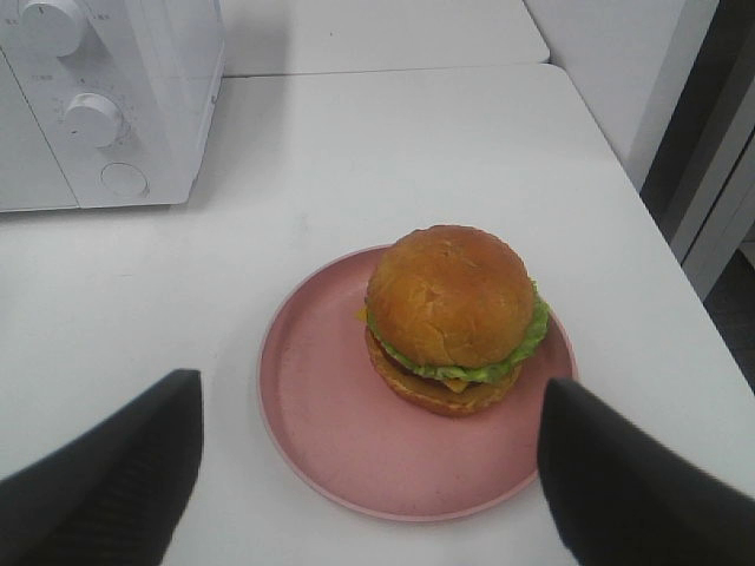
What is the current distance between the fingertips and the burger at <454, 314>, in inches? Return JSON. -> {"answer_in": 8}
How far must I push the gripper forward so the fingertips line up with the round pink plate at <314, 414>, in inches? Return JSON. -> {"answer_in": 8}
How much should the hand move in the plane at right angles to the fingers to point right at the round pink plate at <314, 414>, in inches? Return JSON. Use signs: + is right and down. -> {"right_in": -1, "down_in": 6}
